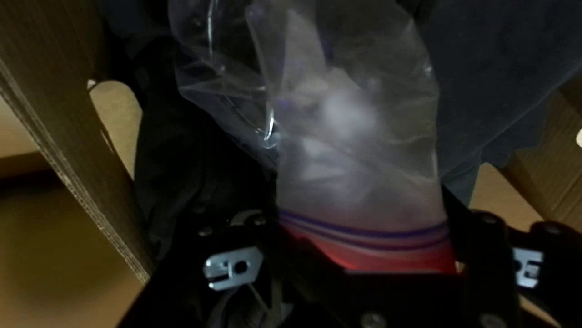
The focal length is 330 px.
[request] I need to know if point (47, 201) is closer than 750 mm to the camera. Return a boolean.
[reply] true
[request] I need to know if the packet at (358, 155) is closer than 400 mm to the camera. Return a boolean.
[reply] true
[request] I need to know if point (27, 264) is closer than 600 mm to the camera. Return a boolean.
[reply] true
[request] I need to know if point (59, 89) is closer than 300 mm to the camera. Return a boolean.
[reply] true
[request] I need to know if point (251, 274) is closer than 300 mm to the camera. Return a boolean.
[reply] true
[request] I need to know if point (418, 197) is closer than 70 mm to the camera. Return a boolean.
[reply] false
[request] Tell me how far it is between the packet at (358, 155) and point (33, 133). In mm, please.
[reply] roughly 146 mm
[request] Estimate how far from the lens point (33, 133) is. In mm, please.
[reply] roughly 149 mm
